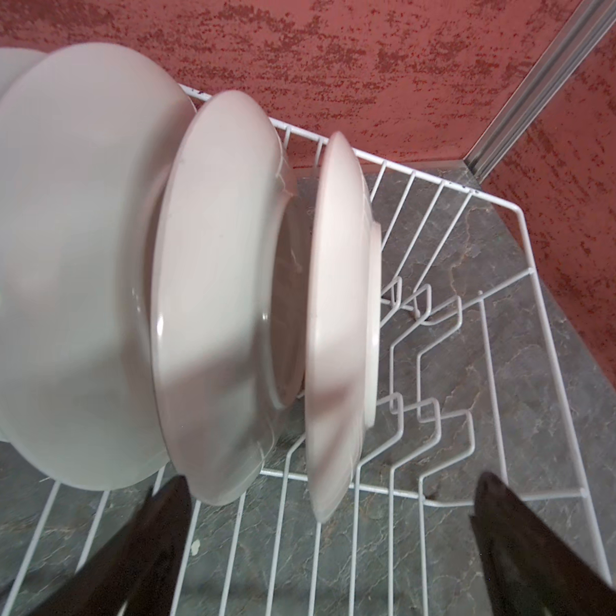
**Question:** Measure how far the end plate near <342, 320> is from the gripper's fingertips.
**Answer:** 5.5 centimeters.

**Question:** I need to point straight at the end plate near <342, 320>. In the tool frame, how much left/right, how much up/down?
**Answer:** 0.7 centimeters to the right, 2.4 centimeters up.

